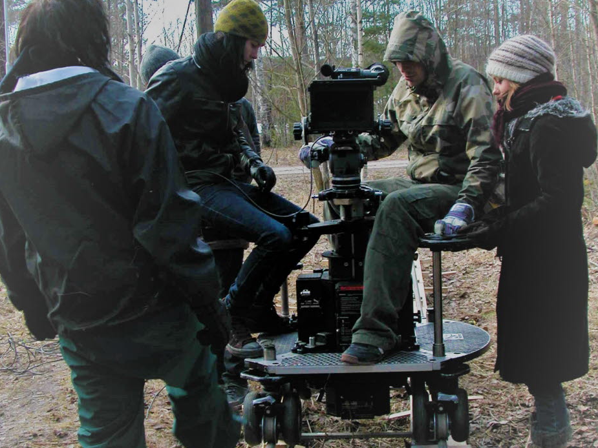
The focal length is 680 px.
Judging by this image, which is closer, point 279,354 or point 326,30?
point 279,354

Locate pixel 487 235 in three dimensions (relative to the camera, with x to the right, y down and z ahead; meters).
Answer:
(0.87, 0.05, 3.16)

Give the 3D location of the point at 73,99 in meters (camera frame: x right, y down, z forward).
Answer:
(-0.76, -0.42, 2.29)

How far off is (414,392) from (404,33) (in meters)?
1.86

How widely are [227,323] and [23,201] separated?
881 millimetres

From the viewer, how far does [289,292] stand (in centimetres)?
700

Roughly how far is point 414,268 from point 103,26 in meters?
3.48

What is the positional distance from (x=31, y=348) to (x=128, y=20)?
15.6 meters

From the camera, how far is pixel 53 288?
2.44m

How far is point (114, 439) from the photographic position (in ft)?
8.35

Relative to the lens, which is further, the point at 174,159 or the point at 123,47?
the point at 123,47

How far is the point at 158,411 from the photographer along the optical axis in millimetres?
4459

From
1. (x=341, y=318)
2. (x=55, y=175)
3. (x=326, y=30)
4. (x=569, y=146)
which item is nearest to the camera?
(x=55, y=175)

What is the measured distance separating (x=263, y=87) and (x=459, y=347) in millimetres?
16065

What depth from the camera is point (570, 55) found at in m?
16.1

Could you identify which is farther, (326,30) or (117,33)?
(117,33)

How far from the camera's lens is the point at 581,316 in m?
3.22

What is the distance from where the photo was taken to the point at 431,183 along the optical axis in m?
3.74

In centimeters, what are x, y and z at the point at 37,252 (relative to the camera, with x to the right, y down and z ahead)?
(-93, 10, 242)

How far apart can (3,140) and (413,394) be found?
2181 mm

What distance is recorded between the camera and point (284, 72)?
591 inches

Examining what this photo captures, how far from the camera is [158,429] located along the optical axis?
419cm

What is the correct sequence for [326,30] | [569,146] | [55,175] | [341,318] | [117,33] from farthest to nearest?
[117,33] → [326,30] → [341,318] → [569,146] → [55,175]
